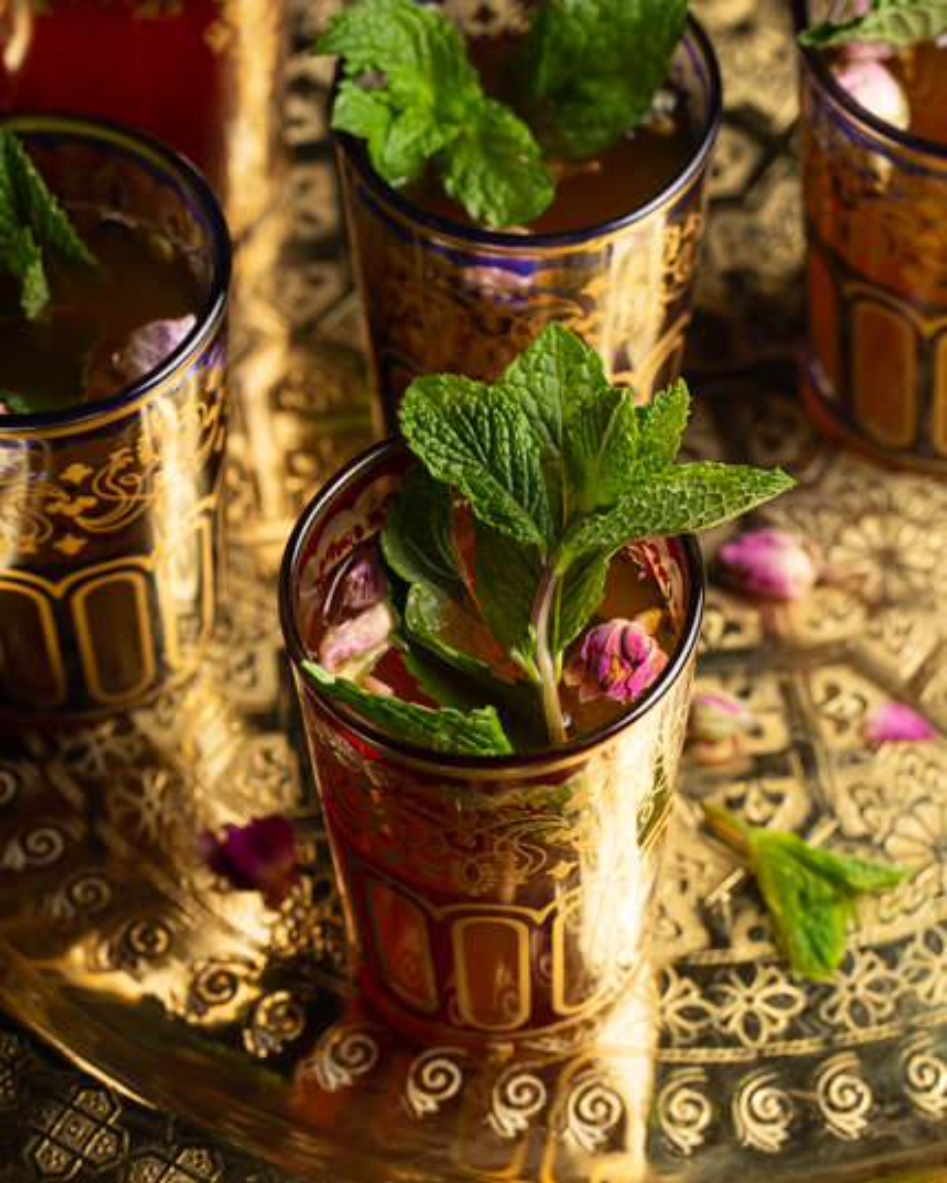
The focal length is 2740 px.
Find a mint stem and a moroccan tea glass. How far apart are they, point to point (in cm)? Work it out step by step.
Mint stem: at (545, 650), depth: about 38.4 cm
Moroccan tea glass: at (492, 831), depth: about 37.8 cm
Gap across the image: about 2.6 cm
Depth gap = 38.4 - 37.8 = 0.6 cm
Straight-line distance = sqrt(gap across the image^2 + depth gap^2) = sqrt(2.6^2 + 0.6^2) = 2.7 cm
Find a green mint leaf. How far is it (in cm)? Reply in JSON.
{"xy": [675, 505], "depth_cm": 37.6}
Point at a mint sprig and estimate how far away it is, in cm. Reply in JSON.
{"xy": [529, 534], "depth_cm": 38.1}
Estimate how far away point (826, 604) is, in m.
0.49
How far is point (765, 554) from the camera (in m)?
0.49
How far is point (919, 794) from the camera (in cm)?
46.6
